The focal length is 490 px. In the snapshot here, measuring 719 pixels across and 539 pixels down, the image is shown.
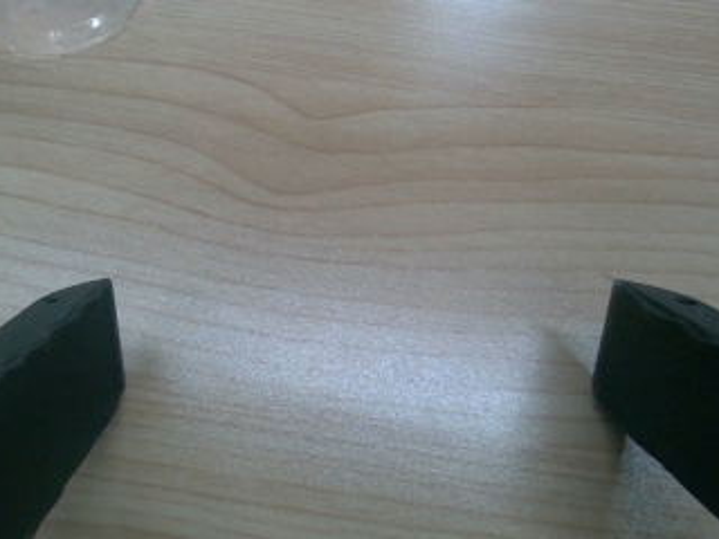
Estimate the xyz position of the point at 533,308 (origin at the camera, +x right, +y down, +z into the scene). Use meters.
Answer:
(0.037, 0.008, 0.108)

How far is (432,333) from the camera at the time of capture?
0.104 meters

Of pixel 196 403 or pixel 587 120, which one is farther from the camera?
pixel 587 120

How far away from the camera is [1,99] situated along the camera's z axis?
0.122 meters

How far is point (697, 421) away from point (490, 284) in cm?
4.6

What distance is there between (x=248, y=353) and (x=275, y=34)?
0.095 metres

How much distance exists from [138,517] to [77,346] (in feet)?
0.121

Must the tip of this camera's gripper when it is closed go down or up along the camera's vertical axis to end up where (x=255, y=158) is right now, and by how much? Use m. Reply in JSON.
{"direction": "up", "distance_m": 0.034}

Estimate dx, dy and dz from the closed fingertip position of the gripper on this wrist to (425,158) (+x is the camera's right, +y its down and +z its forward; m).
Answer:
(0.018, -0.034, 0.011)

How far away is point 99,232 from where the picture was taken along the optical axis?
10.7cm

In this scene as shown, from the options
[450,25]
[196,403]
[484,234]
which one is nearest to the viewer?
[196,403]

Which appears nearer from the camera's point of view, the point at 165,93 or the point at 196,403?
the point at 196,403

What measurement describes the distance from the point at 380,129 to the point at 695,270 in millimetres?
79

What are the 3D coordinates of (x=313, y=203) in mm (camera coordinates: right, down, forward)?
(-11, -16, 115)

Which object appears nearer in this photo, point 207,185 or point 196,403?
point 196,403

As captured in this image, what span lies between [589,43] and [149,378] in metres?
0.147

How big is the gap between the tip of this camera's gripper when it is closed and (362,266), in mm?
8

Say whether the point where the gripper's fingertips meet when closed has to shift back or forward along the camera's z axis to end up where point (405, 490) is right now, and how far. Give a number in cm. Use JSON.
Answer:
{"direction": "back", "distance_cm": 2.3}

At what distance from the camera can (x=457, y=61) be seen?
139 mm

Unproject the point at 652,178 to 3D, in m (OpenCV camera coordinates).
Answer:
(0.071, -0.022, 0.126)

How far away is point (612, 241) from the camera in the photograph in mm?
117

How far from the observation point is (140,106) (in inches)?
4.90

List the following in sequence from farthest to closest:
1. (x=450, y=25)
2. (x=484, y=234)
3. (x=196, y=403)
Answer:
(x=450, y=25) > (x=484, y=234) > (x=196, y=403)

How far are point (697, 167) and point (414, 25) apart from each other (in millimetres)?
83

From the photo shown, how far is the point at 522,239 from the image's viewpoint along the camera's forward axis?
0.379 feet

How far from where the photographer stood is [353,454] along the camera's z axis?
0.092m

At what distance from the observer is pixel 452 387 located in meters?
0.099
